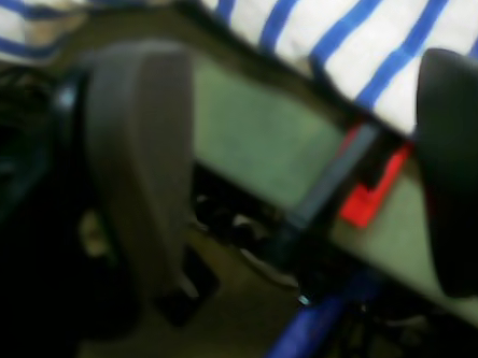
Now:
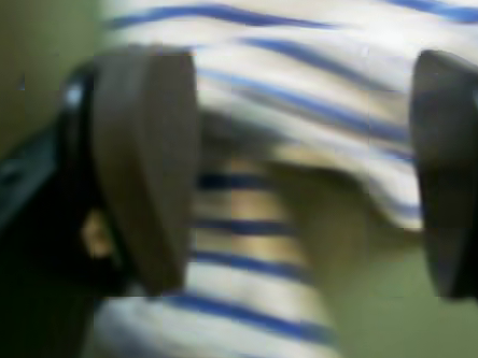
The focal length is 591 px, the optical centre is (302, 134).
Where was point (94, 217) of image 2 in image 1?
on the gripper
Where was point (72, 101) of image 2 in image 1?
on the gripper
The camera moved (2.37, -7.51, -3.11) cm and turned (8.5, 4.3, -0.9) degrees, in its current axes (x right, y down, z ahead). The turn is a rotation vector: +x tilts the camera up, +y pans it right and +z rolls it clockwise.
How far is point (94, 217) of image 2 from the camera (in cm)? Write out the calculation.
Same point in image 1: it moves with the camera, so can't triangulate
Estimated depth ≈ 8.6 cm
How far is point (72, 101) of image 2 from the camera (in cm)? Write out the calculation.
Same point in image 1: it moves with the camera, so can't triangulate
Estimated depth ≈ 8.2 cm
